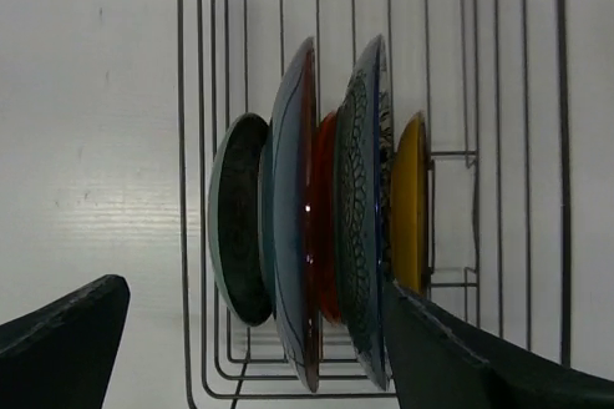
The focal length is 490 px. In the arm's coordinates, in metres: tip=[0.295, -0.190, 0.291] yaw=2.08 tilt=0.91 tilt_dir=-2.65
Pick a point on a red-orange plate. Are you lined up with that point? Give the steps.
Red-orange plate: at (324, 213)
Going straight down, the gripper lands at: (256, 272)
Error right in the picture ≈ 0.035 m
Error up in the picture ≈ 0.032 m
Picture right, in the arm's axes = (cos(yaw), sin(yaw)) = (cos(2.08), sin(2.08)) = (-0.487, 0.873)
Picture up, in the arm's axes = (-sin(yaw), cos(yaw)) = (-0.873, -0.487)
Move = error right × picture right + error up × picture up = 0.035 × (-0.487, 0.873) + 0.032 × (-0.873, -0.487) = (-0.045, 0.015) m
New position = tip + move = (0.295, -0.190) + (-0.045, 0.015) = (0.250, -0.175) m
Length of the move = √((-0.045)² + 0.015²) = 0.047 m
Lined up (within 0.02 m)? 0.047 ≥ 0.02, so no
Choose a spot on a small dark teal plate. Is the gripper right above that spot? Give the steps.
Small dark teal plate: at (237, 236)
Going straight down, the gripper lands at: (256, 272)
Error right in the picture ≈ -0.012 m
Error up in the picture ≈ 0.020 m
Picture right, in the arm's axes = (cos(yaw), sin(yaw)) = (cos(2.08), sin(2.08)) = (-0.487, 0.873)
Picture up, in the arm's axes = (-sin(yaw), cos(yaw)) = (-0.873, -0.487)
Move = error right × picture right + error up × picture up = -0.012 × (-0.487, 0.873) + 0.020 × (-0.873, -0.487) = (-0.012, -0.020) m
New position = tip + move = (0.295, -0.190) + (-0.012, -0.020) = (0.283, -0.210) m
Length of the move = √((-0.012)² + (-0.020)²) = 0.023 m
Lined up (within 0.02 m)? 0.023 ≥ 0.02, so no
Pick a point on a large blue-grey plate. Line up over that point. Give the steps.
Large blue-grey plate: at (290, 226)
Going straight down, the gripper lands at: (256, 272)
Error right in the picture ≈ 0.016 m
Error up in the picture ≈ 0.024 m
Picture right, in the arm's axes = (cos(yaw), sin(yaw)) = (cos(2.08), sin(2.08)) = (-0.487, 0.873)
Picture up, in the arm's axes = (-sin(yaw), cos(yaw)) = (-0.873, -0.487)
Move = error right × picture right + error up × picture up = 0.016 × (-0.487, 0.873) + 0.024 × (-0.873, -0.487) = (-0.029, 0.002) m
New position = tip + move = (0.295, -0.190) + (-0.029, 0.002) = (0.266, -0.188) m
Length of the move = √((-0.029)² + 0.002²) = 0.029 m
Lined up already (within 0.02 m)? 0.029 ≥ 0.02, so no
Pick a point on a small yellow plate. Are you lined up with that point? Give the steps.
Small yellow plate: at (411, 200)
Going straight down, the gripper lands at: (256, 272)
Error right in the picture ≈ 0.091 m
Error up in the picture ≈ 0.043 m
Picture right, in the arm's axes = (cos(yaw), sin(yaw)) = (cos(2.08), sin(2.08)) = (-0.487, 0.873)
Picture up, in the arm's axes = (-sin(yaw), cos(yaw)) = (-0.873, -0.487)
Move = error right × picture right + error up × picture up = 0.091 × (-0.487, 0.873) + 0.043 × (-0.873, -0.487) = (-0.082, 0.059) m
New position = tip + move = (0.295, -0.190) + (-0.082, 0.059) = (0.213, -0.131) m
Length of the move = √((-0.082)² + 0.059²) = 0.101 m
Lined up (within 0.02 m)? 0.101 ≥ 0.02, so no
